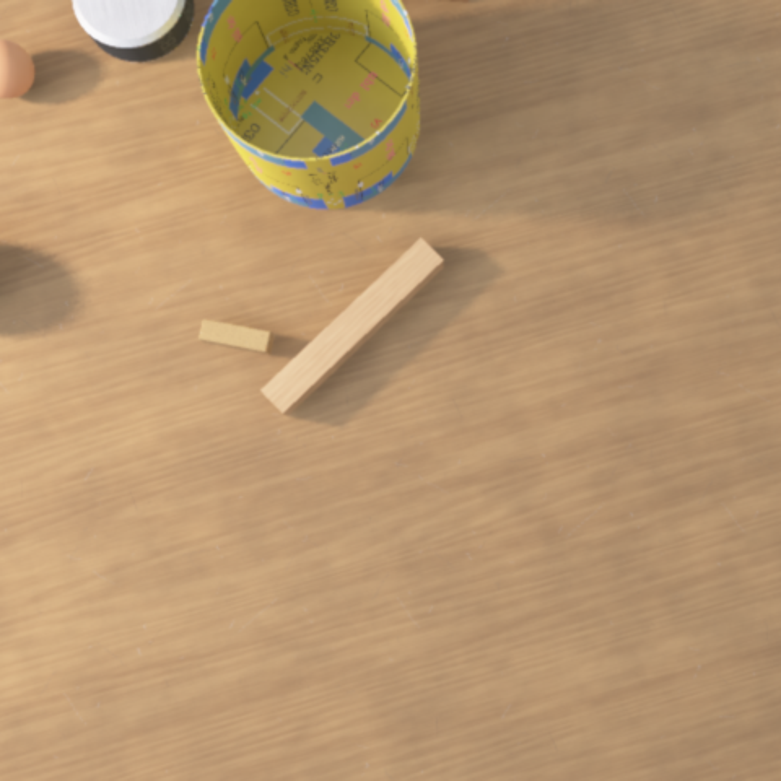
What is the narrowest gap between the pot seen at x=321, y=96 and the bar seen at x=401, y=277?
5.1 centimeters

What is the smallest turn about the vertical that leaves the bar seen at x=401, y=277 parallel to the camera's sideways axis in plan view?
44°

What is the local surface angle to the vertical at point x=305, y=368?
90°

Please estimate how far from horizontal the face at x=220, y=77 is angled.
89°

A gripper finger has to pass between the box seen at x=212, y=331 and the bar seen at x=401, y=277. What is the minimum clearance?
1.9 centimeters

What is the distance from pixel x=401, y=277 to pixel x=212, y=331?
14.4 centimeters

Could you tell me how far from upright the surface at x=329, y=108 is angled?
90°

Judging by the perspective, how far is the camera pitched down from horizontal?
82°

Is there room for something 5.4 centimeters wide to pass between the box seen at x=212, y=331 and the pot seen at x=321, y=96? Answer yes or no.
yes

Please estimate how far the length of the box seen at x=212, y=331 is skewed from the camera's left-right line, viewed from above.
12°

